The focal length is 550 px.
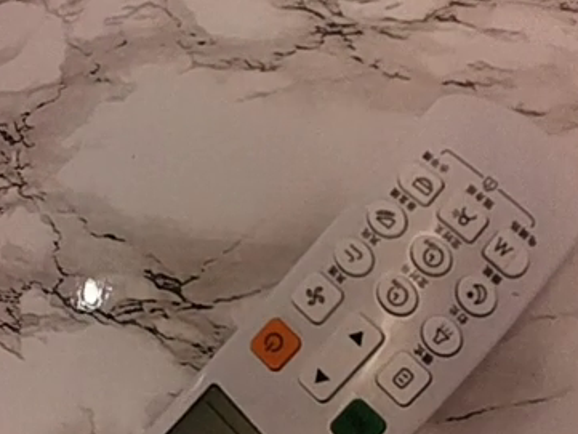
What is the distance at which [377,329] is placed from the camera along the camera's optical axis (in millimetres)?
116

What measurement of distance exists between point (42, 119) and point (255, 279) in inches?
4.25

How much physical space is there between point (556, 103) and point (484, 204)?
0.048 metres

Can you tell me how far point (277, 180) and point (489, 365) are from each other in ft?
0.251

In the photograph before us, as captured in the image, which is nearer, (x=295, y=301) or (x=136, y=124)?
(x=295, y=301)

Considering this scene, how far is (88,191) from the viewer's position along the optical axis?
176mm

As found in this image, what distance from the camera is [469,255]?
116 mm

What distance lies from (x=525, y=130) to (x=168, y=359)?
0.372 feet

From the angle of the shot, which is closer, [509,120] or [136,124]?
[509,120]

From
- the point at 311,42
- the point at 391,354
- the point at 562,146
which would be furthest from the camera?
the point at 311,42

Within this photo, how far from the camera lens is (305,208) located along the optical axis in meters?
0.153

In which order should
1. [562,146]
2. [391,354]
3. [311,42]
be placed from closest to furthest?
1. [391,354]
2. [562,146]
3. [311,42]

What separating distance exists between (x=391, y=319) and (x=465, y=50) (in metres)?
0.084

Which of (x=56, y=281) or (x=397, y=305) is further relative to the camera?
(x=56, y=281)

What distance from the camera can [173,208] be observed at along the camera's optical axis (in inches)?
6.49

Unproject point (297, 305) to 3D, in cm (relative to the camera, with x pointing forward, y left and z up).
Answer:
(12.3, -0.2, -2.0)

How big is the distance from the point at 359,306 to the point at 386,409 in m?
0.023

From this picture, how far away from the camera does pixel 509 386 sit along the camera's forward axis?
125 millimetres

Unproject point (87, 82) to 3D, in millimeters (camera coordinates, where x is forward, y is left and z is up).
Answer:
(190, 73, 51)

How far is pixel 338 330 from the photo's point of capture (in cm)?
11.8

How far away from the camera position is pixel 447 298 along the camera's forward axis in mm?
115

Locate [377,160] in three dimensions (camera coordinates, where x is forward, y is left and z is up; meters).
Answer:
(0.150, -0.024, 0.015)

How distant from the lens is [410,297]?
11.6 centimetres
